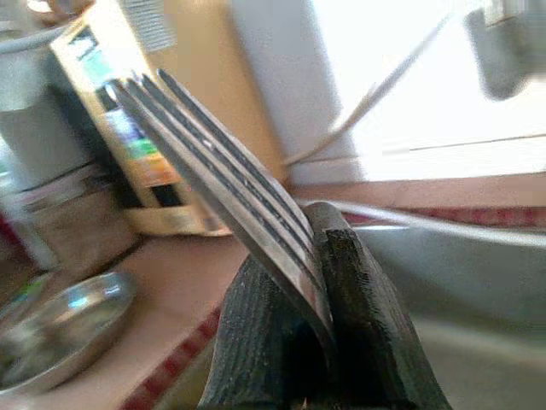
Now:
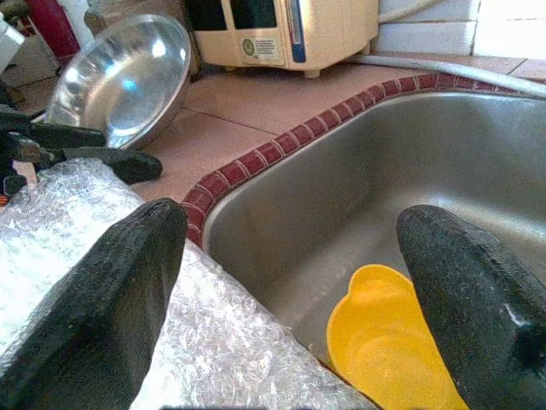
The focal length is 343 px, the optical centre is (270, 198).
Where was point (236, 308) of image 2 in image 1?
out of view
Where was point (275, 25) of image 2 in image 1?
[187, 204]
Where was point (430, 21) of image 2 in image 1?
[326, 159]
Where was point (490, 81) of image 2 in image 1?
[382, 216]
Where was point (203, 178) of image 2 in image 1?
[126, 403]
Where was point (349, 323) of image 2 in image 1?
out of view
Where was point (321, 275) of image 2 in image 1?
out of view
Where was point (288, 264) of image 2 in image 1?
out of view
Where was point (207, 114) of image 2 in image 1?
[142, 298]
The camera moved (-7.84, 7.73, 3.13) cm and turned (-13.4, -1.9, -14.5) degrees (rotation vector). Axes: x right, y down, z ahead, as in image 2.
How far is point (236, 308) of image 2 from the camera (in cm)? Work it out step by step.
Match in image 1: out of view, so can't triangulate
Depth ≈ 11.1 cm
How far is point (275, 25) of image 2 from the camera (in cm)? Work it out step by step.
Match in image 1: (187, 204)
Lens distortion: small
Without the rotation = (187, 204) rotated by (13.4, 1.9, 14.5) degrees = (208, 103)
Disparity in y = 103 - 25 = 78 px
Pixels from centre = 103 - 198 = -95 px
Depth = (focal length · move down - pixels from centre · move ahead) / disparity = (343 · 7.73 - (-95) · 3.13) / 78 = (2651.39 - (-297.35)) / 78 = 2948.74 / 78 = 37.8 cm
